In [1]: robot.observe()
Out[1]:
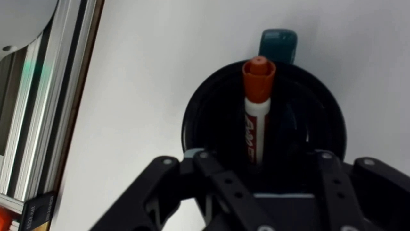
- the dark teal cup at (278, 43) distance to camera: 16 centimeters.
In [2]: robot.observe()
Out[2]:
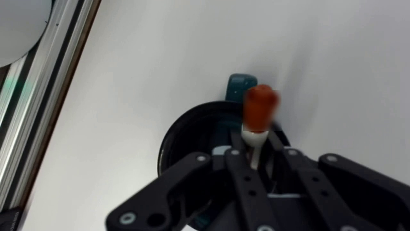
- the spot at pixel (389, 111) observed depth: 26 centimeters.
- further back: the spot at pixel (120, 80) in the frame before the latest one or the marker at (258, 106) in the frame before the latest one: The spot at pixel (120, 80) in the frame before the latest one.
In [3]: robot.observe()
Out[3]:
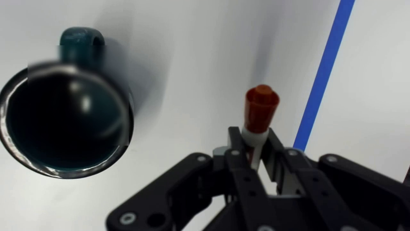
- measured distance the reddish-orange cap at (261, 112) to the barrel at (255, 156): 4 centimeters.
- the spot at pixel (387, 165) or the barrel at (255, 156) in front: The barrel at (255, 156).
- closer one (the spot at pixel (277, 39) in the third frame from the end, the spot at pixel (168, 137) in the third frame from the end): The spot at pixel (277, 39) in the third frame from the end.
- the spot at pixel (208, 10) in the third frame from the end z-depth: 25 centimeters.
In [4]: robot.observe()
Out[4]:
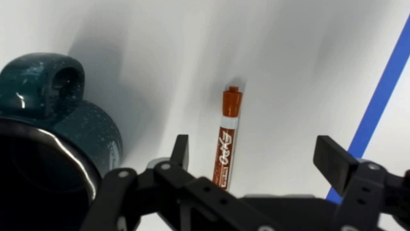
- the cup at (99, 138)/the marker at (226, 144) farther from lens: The marker.
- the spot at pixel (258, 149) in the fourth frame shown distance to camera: 26 centimeters.
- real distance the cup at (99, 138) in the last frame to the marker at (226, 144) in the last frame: 12 centimeters.
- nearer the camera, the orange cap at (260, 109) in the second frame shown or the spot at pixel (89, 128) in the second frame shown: The orange cap at (260, 109) in the second frame shown.
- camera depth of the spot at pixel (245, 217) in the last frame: 7 centimeters.
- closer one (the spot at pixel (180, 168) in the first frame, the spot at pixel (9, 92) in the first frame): The spot at pixel (180, 168) in the first frame.
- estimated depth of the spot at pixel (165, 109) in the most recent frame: 23 centimeters.
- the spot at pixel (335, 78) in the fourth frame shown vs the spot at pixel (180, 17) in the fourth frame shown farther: The spot at pixel (335, 78) in the fourth frame shown.
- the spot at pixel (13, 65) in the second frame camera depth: 26 centimeters.
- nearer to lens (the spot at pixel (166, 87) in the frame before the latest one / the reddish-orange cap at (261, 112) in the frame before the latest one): The reddish-orange cap at (261, 112) in the frame before the latest one.
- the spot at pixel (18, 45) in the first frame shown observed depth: 24 centimeters.
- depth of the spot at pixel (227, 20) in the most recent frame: 22 centimeters.
